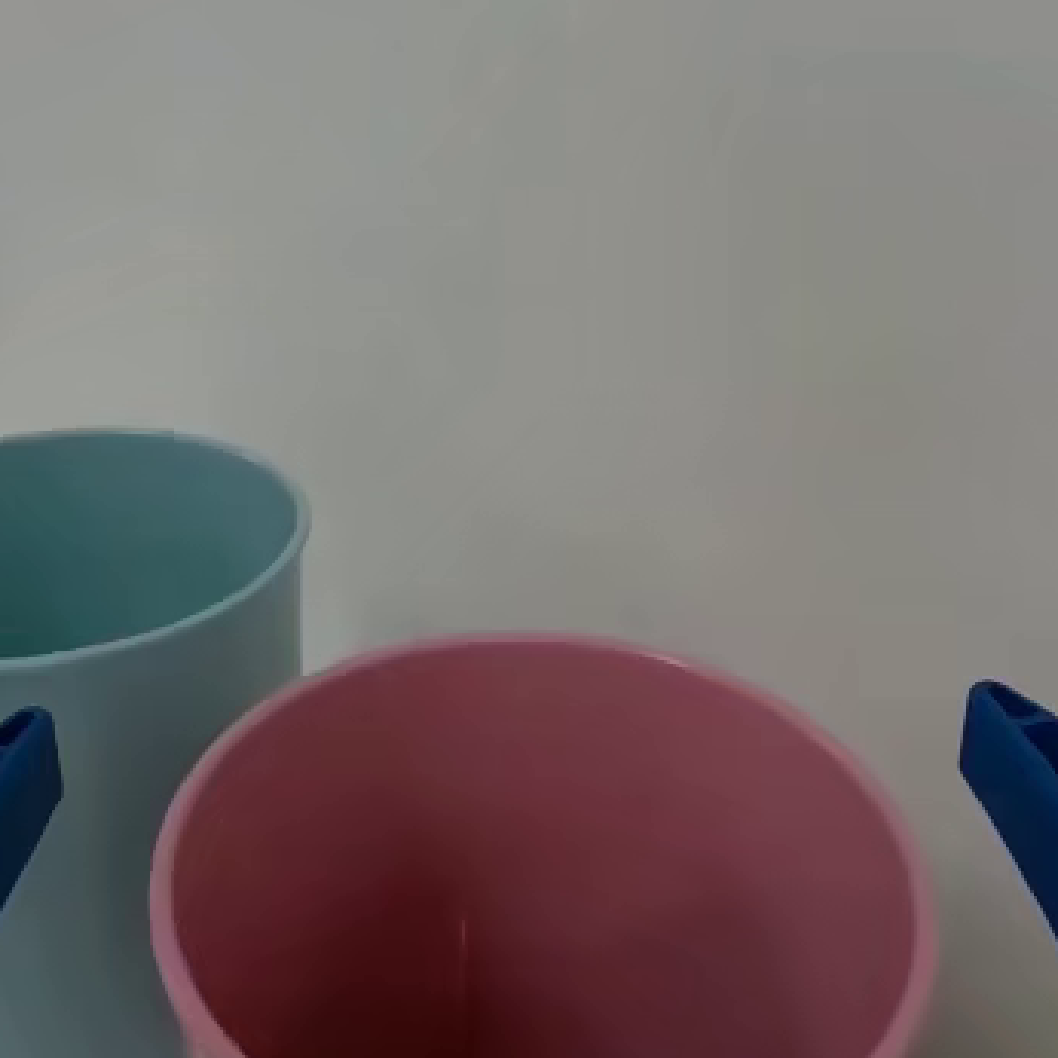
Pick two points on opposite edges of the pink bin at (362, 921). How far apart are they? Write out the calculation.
Real span ≈ 13.8 cm
Edge pixels: (175, 999), (924, 999)
Span in pixels = 924 − 175 = 749 px
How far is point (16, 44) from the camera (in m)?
0.73
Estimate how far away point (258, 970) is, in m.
0.31
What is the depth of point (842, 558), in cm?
39.2
